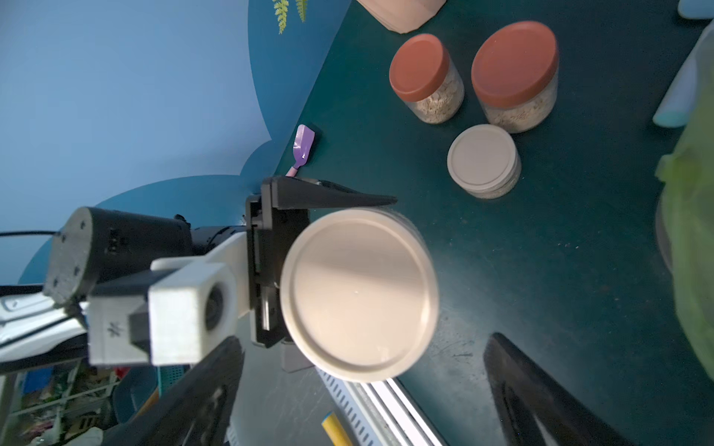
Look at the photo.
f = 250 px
Prompt: For alignment with the lid located at [514, 67], how should the TCP move across and up or down in its own frame? Answer in centimetres. Return JSON. Use signs: + is right and down.
Response: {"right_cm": 16.5, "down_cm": -9.4}

Prompt: Straight-line distance, gripper fingertips to the jar located at [425, 79]? Answer in centimetres. Return JSON.
Response: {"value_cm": 32.6}

Prompt: Along the approach vector, what's the offset from the TCP to the lid located at [514, 67]? Answer in centimetres. Return JSON.
Response: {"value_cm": 24.0}

